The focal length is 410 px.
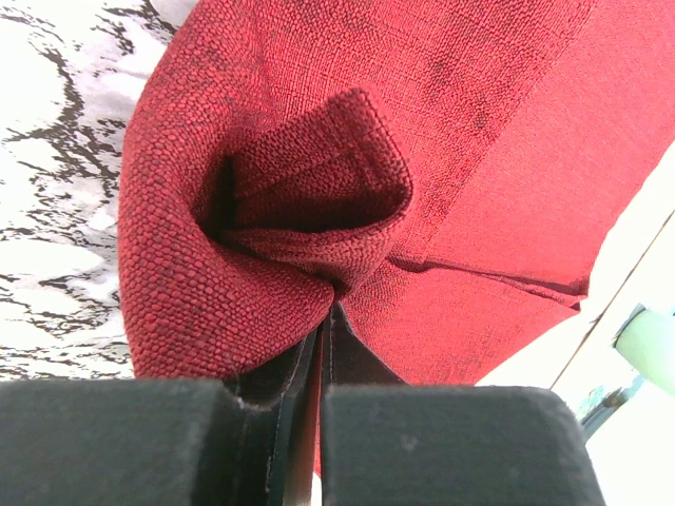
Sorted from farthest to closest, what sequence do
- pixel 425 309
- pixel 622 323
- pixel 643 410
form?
pixel 643 410 > pixel 622 323 > pixel 425 309

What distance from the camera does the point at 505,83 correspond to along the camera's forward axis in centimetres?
14.8

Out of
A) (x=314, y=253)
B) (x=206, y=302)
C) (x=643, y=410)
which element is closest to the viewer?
(x=206, y=302)

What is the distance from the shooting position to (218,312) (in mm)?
80

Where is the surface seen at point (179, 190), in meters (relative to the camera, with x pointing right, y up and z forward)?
(-0.033, 0.014, 0.086)

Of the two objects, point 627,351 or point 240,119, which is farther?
point 627,351

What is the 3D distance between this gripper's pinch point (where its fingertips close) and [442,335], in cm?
9.4

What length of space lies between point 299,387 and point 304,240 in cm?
3.8

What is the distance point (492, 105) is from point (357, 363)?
11.3 centimetres

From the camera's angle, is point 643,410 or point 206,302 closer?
point 206,302

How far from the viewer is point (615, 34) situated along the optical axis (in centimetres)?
17.2

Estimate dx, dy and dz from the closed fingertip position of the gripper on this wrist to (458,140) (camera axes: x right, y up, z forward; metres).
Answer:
(0.049, 0.062, 0.001)

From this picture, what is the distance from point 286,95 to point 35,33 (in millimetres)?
54

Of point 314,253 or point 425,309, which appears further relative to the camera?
point 425,309

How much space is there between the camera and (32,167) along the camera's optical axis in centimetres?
8.9

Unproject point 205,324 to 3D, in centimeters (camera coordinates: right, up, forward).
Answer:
(-2.6, -1.3, 7.8)

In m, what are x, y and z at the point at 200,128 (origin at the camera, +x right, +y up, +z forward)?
(-0.030, 0.028, 0.088)

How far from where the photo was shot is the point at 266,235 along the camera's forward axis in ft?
0.340

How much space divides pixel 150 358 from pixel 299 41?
0.273ft

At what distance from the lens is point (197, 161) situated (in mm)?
89

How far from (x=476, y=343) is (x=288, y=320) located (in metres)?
0.177

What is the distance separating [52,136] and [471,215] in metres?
0.149

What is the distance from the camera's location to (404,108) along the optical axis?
0.132m

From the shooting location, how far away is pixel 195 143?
8.8 cm

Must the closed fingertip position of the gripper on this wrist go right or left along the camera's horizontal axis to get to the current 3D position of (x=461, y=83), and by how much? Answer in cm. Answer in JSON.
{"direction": "right", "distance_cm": 4.7}

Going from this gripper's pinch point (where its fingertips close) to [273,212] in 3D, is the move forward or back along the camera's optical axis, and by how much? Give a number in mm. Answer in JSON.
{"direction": "back", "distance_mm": 43}

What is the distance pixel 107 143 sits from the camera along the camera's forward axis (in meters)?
0.094
